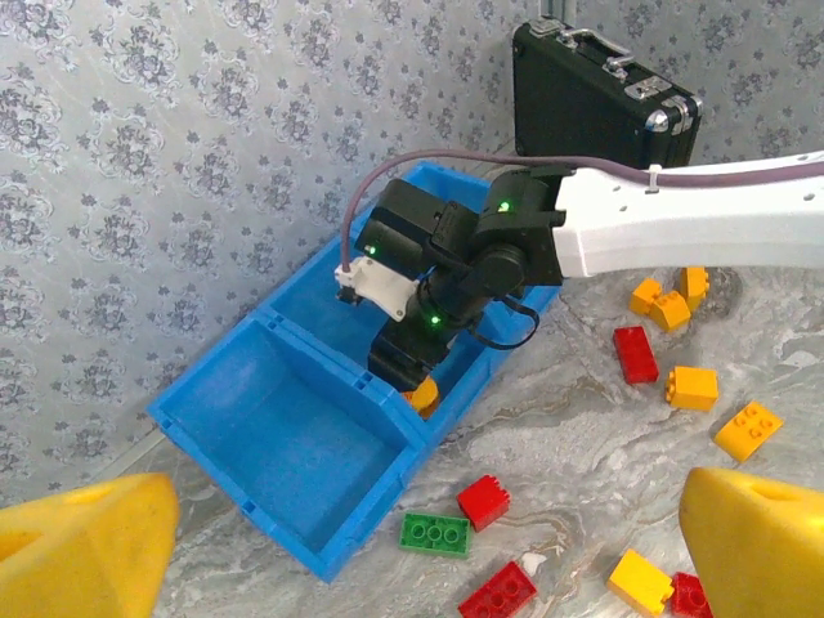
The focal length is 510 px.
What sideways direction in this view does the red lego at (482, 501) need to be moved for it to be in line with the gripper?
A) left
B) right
A) left
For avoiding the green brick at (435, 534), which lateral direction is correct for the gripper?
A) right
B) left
B) left
